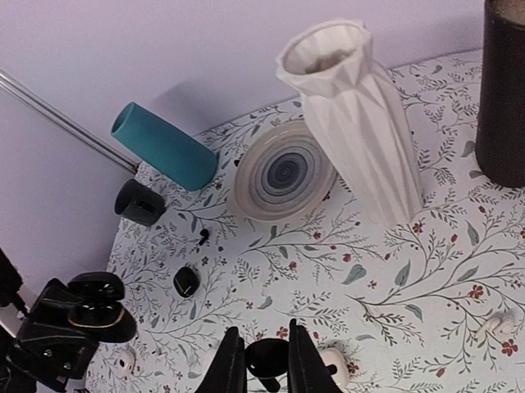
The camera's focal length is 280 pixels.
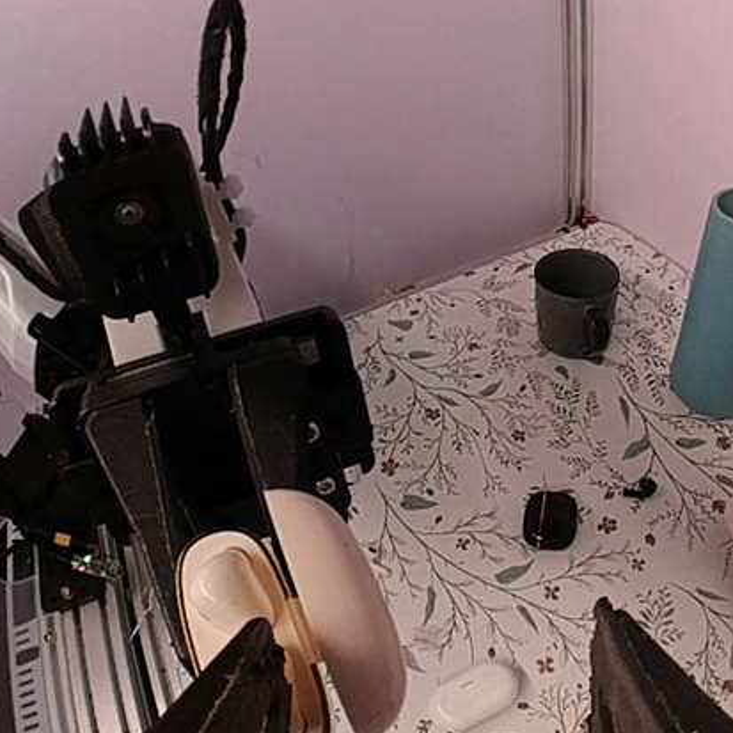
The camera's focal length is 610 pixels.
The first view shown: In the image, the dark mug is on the left.
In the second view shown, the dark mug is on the right.
